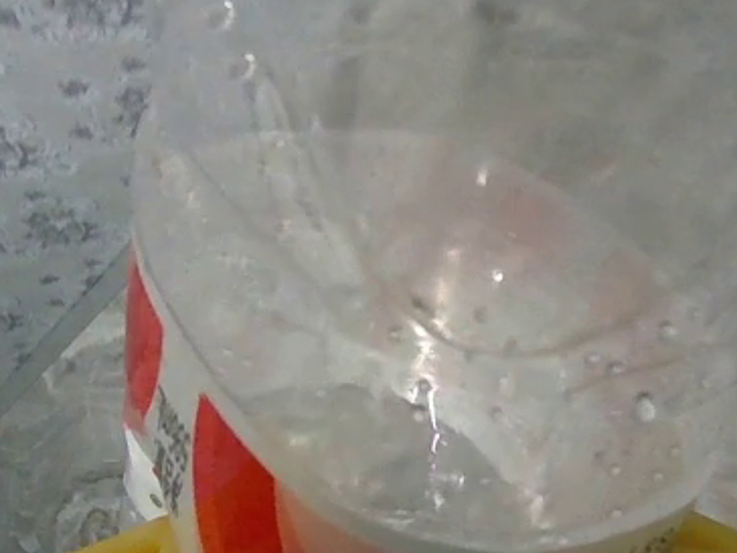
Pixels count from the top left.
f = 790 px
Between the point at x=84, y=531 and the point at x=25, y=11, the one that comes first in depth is the point at x=25, y=11.
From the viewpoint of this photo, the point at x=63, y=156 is 44.9 cm away.
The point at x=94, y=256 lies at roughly 54.0 cm from the camera.
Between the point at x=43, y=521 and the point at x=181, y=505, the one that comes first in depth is the point at x=181, y=505.
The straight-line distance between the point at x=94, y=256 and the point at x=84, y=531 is 17.8 cm.
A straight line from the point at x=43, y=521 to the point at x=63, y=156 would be 26.0 cm long.
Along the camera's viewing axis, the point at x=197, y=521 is 7.0 cm out.
